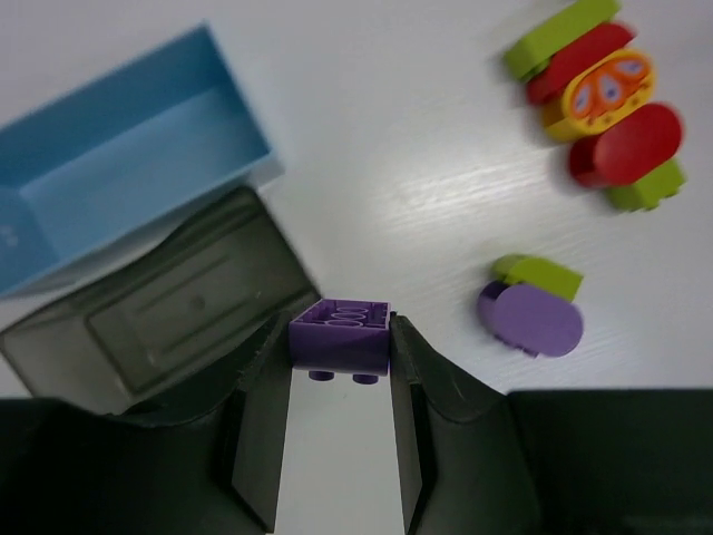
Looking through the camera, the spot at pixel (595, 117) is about 0.271 m away.
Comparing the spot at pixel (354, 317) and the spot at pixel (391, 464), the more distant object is the spot at pixel (391, 464).
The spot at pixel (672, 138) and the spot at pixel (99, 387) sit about 0.400 m from each other.
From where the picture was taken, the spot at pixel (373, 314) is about 0.165 m away.
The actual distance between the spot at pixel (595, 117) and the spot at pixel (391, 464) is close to 0.269 m.
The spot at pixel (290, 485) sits 0.309 m from the camera.
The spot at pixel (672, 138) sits 0.276 m from the camera.
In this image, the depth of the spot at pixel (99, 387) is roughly 0.278 m.
